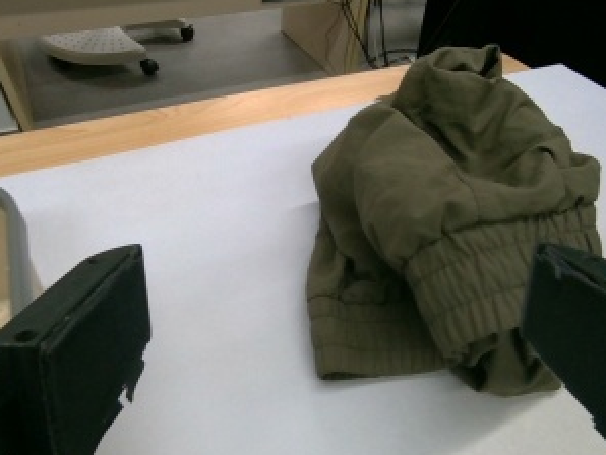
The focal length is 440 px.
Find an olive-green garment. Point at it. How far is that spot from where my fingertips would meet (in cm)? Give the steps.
Where the fingertips would meet: at (324, 267), depth ≈ 11.4 cm
Olive-green garment: at (456, 181), depth ≈ 21.9 cm
Forward = object depth − fingertip depth = 21.9 − 11.4 = 10.5 cm
Right of the fingertips ≈ 7.5 cm
Down from the fingertips ≈ -3.5 cm
Straight-line distance = √(forward² + right² + down²) = √(10.5² + 7.5² + (-3.5)²) = 13.4 cm
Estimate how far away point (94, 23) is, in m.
1.264
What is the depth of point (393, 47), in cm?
191.1
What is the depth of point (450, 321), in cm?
19.4
